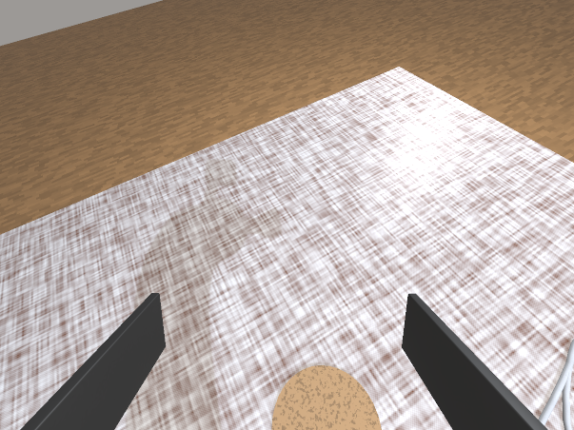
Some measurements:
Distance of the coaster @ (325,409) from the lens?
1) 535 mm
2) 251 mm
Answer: 2) 251 mm
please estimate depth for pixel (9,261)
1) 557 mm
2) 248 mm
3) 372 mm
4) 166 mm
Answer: 3) 372 mm
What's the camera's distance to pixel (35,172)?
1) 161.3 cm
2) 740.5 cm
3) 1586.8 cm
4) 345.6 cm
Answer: 1) 161.3 cm
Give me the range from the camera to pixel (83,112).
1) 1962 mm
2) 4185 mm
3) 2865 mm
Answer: 1) 1962 mm
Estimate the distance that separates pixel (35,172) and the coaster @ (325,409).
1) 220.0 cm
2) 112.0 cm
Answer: 1) 220.0 cm
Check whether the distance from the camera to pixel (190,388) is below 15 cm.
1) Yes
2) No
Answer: 2) No
